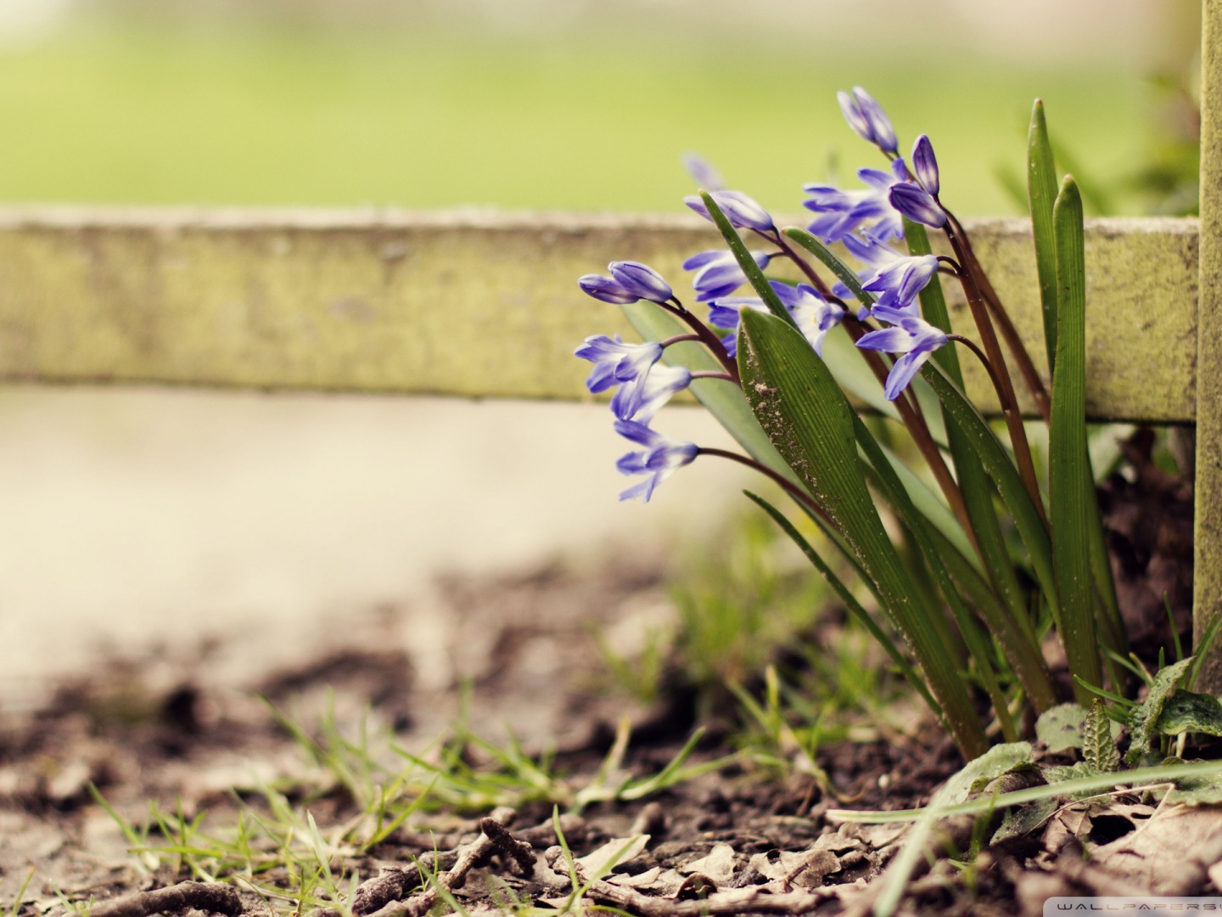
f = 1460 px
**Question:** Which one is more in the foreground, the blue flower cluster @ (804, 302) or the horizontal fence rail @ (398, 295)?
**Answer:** Between the blue flower cluster @ (804, 302) and the horizontal fence rail @ (398, 295), the lens is nearest to the blue flower cluster.

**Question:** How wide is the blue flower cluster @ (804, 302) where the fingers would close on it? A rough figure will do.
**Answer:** The blue flower cluster @ (804, 302) has a width of 4 inches.

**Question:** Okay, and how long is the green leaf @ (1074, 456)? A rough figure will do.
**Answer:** Tip to tip, the green leaf @ (1074, 456) measures about 5 inches.

